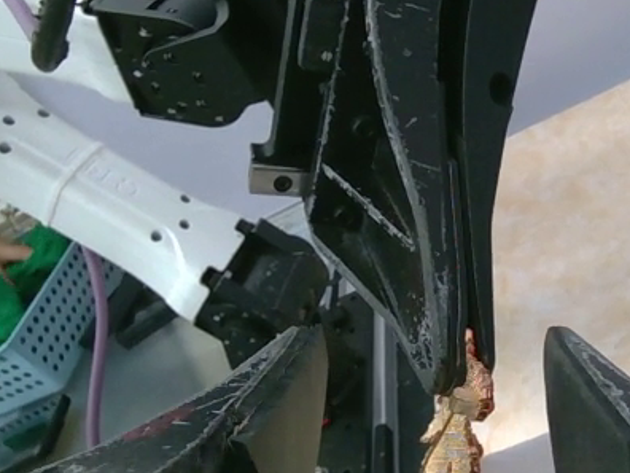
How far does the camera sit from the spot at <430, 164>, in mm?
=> Approximately 173 mm.
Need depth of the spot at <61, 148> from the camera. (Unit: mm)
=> That's 466 mm.
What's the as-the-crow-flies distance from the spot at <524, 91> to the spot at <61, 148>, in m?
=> approx 0.465 m
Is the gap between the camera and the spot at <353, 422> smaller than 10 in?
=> Nope.
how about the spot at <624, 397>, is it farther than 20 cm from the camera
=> Nope.
